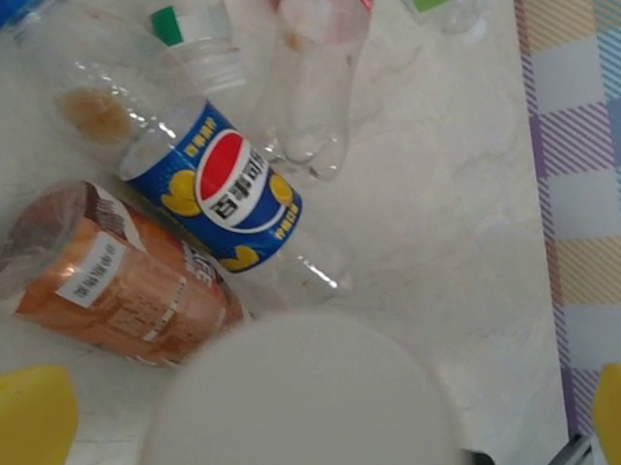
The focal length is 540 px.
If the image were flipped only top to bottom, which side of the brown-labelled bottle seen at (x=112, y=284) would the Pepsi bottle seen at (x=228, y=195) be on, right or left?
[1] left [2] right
2

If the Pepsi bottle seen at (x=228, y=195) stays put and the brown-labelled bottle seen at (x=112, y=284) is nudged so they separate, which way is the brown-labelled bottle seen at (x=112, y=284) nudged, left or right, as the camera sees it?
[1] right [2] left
2

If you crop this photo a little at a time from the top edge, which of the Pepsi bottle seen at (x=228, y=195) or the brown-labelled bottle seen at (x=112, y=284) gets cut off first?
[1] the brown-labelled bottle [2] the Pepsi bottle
2

